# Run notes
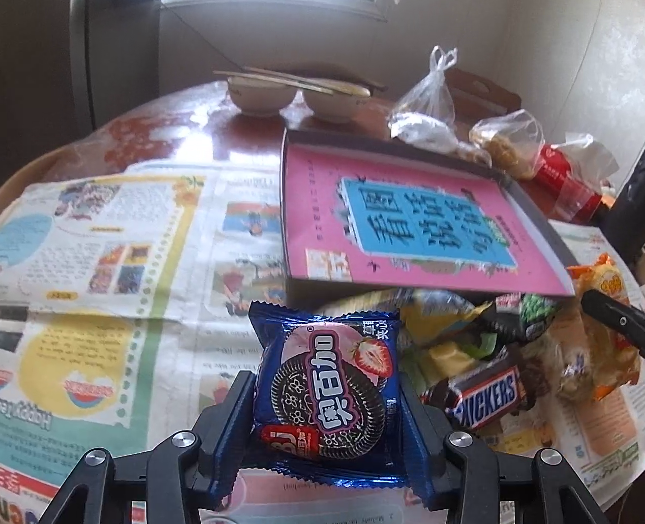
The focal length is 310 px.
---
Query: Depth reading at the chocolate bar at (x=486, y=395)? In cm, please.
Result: 12.5 cm
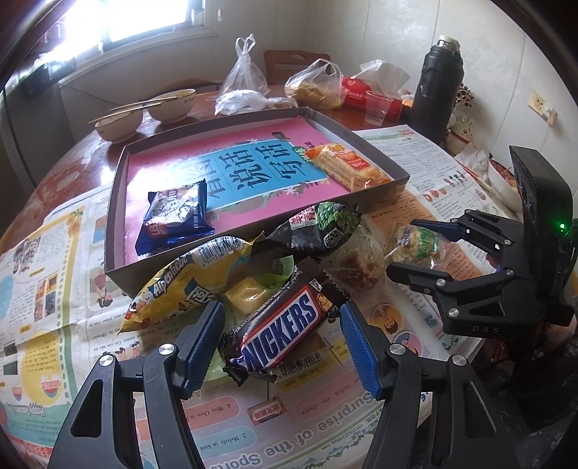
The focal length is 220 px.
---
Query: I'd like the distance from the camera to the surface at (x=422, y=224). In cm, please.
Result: 19.0 cm
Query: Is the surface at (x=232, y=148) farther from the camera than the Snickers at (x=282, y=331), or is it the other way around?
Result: the surface at (x=232, y=148)
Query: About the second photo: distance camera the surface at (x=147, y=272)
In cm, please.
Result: 13.4 cm
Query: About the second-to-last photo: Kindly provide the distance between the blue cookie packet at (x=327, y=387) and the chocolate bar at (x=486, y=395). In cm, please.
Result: 8.4 cm
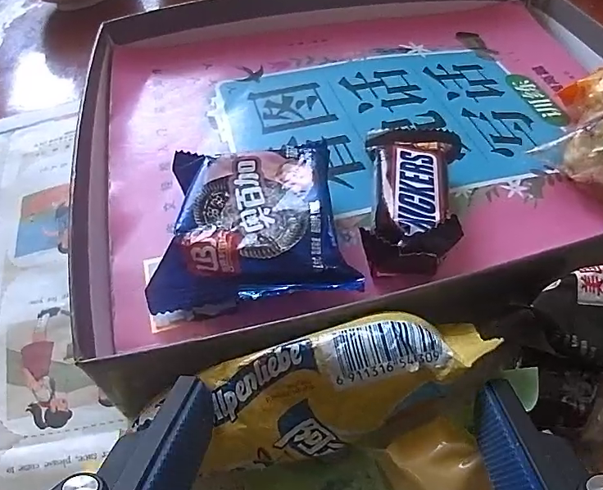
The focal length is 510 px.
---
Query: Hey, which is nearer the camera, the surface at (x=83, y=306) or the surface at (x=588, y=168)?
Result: the surface at (x=83, y=306)
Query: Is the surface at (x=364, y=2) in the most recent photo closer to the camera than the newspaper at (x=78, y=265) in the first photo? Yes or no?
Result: no
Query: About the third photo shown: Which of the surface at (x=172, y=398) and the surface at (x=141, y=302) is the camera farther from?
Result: the surface at (x=141, y=302)
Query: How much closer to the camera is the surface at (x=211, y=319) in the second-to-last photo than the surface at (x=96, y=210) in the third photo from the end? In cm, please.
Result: 14.3 cm
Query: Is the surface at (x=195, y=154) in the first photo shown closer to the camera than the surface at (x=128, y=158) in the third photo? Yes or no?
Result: no
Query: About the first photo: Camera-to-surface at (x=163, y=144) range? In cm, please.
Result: 35.3 cm
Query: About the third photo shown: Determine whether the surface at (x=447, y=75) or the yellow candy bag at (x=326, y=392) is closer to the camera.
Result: the yellow candy bag at (x=326, y=392)
